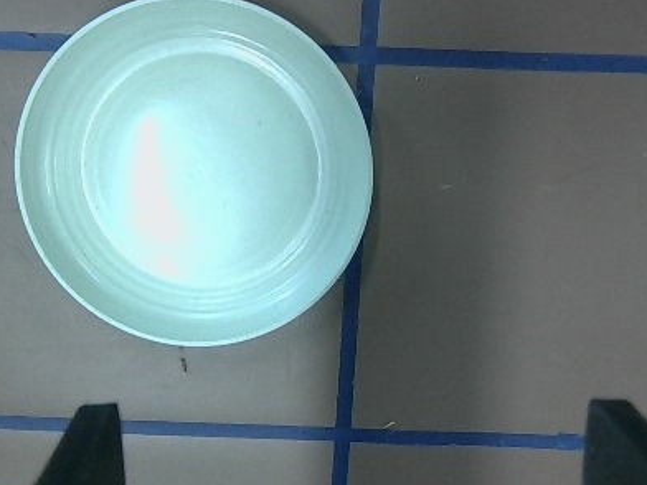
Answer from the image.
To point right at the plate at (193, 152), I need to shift 0.078m left and 0.025m up.
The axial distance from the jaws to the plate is 0.296m.
